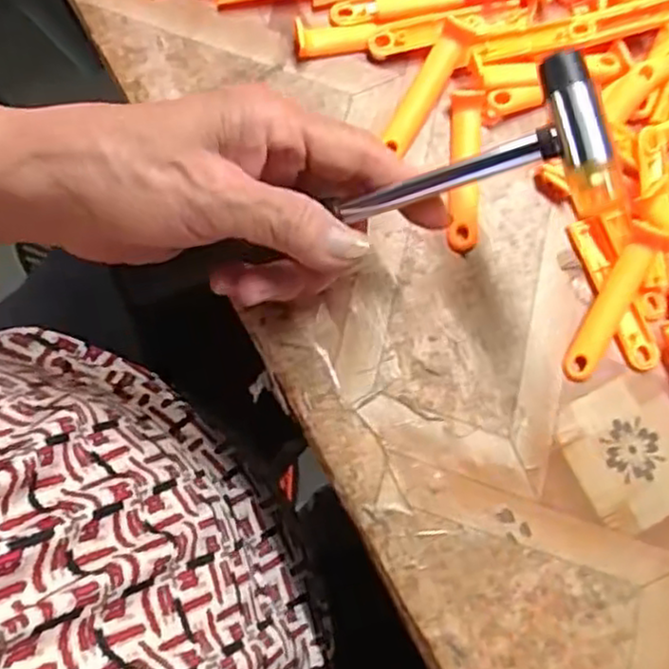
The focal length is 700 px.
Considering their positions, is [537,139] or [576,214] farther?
[576,214]

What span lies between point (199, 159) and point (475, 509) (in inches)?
7.35

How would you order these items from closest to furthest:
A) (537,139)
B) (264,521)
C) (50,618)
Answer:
(50,618), (537,139), (264,521)

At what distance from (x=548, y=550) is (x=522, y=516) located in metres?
0.018

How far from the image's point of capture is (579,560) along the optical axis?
30.2 centimetres

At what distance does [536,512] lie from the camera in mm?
305

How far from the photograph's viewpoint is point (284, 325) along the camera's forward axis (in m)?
0.320

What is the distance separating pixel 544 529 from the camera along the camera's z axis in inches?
11.98

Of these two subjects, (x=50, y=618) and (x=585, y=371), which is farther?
(x=585, y=371)

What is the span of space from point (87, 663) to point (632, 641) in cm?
21.8

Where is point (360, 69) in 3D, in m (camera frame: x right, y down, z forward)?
(0.013, -0.133, 0.345)

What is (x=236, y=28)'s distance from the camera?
34.9 cm

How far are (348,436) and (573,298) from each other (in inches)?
4.86

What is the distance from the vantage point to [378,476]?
308 millimetres

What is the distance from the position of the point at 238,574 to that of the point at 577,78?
25.7 cm

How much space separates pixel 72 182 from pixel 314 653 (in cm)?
29.0

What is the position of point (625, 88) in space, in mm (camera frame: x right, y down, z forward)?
(142, -119, 330)

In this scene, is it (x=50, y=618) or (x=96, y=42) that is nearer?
(x=50, y=618)

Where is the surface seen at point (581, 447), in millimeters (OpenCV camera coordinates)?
(111, 51, 309)

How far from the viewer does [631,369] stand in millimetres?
317

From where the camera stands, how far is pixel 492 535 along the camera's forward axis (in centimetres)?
30.4

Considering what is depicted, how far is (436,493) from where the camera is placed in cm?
30.6

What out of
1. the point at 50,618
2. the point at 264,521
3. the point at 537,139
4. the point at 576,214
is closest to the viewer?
the point at 50,618
